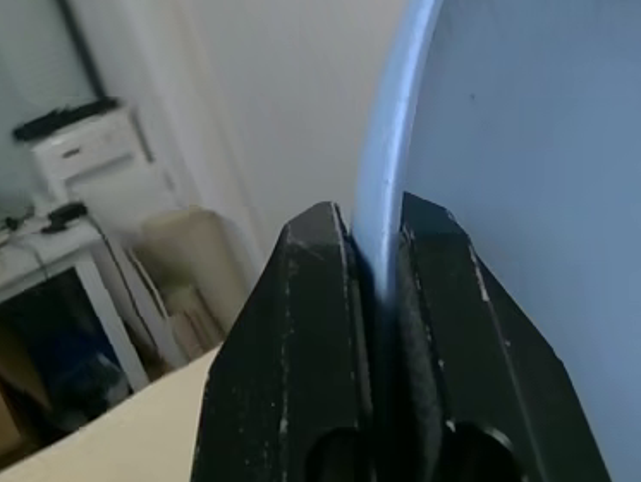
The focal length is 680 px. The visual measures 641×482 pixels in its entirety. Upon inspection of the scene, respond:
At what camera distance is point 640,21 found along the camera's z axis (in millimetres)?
152

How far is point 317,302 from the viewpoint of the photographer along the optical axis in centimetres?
7.0

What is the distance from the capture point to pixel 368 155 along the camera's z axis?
8.3 cm

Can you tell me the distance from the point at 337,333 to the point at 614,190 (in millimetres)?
110

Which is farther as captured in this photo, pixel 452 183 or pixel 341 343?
pixel 452 183

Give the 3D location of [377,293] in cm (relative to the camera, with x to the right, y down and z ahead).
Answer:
(0.6, 0.6, 7.6)

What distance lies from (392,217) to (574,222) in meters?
0.081

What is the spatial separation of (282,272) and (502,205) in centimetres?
6.7

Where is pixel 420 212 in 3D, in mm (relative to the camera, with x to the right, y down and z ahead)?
(12, -3, 80)

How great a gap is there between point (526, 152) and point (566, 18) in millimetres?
30

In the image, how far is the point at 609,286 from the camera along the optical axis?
0.505 ft

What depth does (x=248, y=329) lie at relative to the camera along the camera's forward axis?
0.227 feet

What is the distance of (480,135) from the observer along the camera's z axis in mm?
122

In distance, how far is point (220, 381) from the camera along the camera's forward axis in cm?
6.6

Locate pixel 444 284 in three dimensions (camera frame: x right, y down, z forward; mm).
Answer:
(13, 4, 71)

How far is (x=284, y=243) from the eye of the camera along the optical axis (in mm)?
77

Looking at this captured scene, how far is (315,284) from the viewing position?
72 mm

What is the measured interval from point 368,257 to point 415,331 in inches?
0.45

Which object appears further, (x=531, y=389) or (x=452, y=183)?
(x=452, y=183)

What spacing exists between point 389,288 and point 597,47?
98 mm
